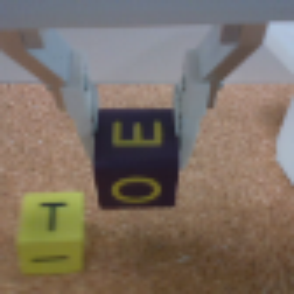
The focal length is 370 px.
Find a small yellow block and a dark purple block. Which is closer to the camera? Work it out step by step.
Small yellow block: pixel (50, 232), depth ≈ 20.4 cm
Dark purple block: pixel (127, 176), depth ≈ 18.1 cm
Depths: 18.1 < 20.4
Closer: dark purple block
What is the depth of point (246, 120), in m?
0.37
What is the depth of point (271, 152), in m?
0.34
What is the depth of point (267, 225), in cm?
27.4
